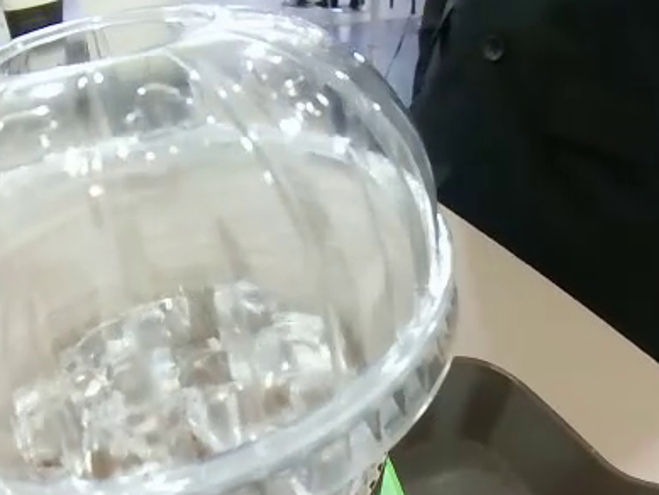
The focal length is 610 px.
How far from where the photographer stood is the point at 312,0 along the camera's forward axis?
5.307 meters

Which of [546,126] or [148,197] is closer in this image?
[148,197]

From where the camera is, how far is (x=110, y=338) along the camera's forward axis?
7.6cm

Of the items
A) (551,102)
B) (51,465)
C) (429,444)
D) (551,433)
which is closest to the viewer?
(51,465)

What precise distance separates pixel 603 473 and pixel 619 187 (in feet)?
0.854

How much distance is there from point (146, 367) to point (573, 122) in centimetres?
40.4

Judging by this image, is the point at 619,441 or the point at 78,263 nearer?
the point at 78,263

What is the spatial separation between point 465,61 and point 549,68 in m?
0.082

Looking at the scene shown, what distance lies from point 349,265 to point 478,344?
239 millimetres

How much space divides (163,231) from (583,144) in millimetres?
397

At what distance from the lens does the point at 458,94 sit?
1.608 feet

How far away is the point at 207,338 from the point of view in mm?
77

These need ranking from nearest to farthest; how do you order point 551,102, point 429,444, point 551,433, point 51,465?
1. point 51,465
2. point 551,433
3. point 429,444
4. point 551,102

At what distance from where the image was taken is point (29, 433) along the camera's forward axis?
0.228ft

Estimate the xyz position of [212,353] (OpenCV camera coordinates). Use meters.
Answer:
(-0.015, 0.013, 0.076)

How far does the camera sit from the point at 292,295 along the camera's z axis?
0.080m

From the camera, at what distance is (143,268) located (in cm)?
7.9

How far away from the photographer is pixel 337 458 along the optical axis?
75mm

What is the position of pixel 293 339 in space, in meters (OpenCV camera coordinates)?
(-0.005, 0.012, 0.078)

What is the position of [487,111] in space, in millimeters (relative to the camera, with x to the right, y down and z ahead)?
(125, -108, 469)

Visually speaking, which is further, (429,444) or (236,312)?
(429,444)

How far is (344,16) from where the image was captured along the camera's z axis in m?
4.890
